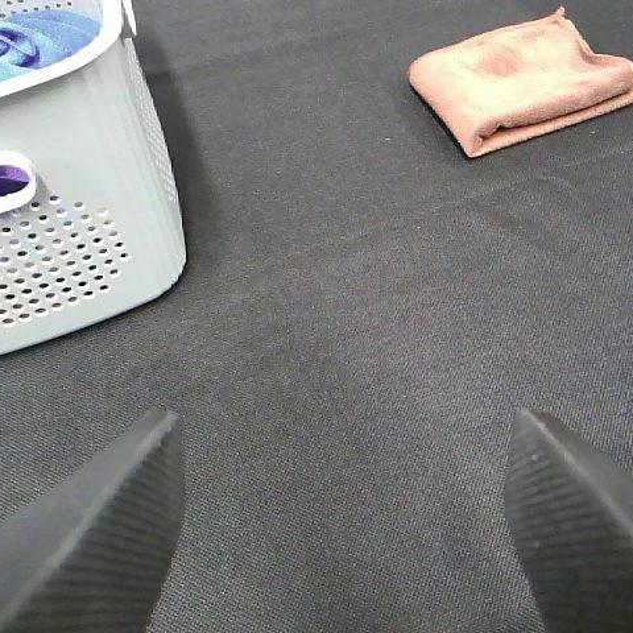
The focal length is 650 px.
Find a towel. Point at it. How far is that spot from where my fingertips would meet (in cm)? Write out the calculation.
Where the fingertips would meet: at (343, 458), depth ≈ 12.1 cm
Towel: at (512, 85), depth ≈ 57.6 cm
Ahead = object depth − fingertip depth = 57.6 − 12.1 = 45.5 cm
Right of the fingertips ≈ 14.8 cm
Down from the fingertips ≈ -21.0 cm
Straight-line distance = √(ahead² + right² + down²) = √(45.5² + 14.8² + (-21.0)²) = 52.3 cm
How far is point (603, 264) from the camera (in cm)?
46.6
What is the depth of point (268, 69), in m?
0.659
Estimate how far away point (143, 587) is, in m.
0.099
